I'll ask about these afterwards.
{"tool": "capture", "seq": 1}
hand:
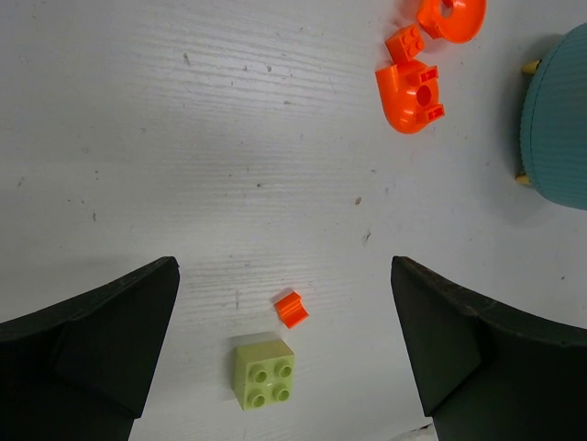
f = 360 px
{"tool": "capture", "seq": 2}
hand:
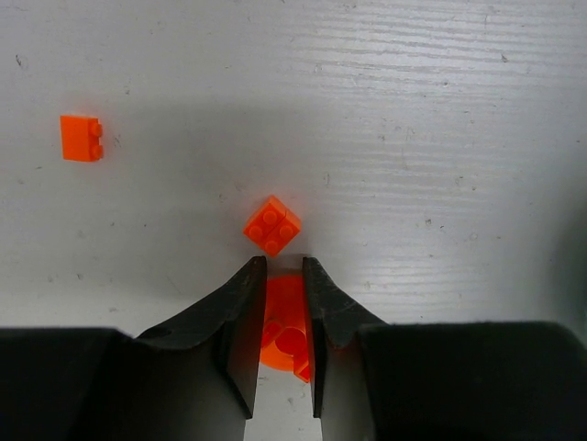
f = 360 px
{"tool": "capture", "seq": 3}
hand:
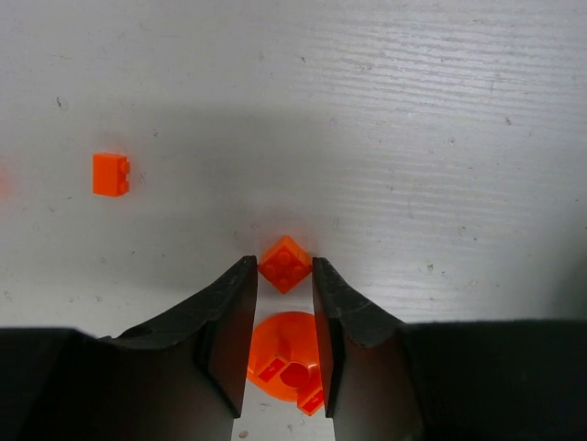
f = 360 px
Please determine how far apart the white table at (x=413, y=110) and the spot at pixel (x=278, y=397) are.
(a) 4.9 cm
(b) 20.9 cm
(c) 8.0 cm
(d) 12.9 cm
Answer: (d)
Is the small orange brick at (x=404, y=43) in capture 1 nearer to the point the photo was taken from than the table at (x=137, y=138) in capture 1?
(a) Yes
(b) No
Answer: (b)
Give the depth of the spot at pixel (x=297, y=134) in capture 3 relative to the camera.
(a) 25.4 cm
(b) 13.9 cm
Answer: (b)
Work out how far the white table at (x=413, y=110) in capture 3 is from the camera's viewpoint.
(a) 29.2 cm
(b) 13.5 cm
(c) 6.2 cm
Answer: (b)
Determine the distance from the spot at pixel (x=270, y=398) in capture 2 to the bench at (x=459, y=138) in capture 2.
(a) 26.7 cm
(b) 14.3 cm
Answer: (b)
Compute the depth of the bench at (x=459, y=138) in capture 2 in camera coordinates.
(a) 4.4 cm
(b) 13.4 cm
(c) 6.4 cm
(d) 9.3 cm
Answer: (b)
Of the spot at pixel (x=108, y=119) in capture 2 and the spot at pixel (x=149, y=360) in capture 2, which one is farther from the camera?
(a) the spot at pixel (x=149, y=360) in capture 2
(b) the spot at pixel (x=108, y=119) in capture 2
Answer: (b)
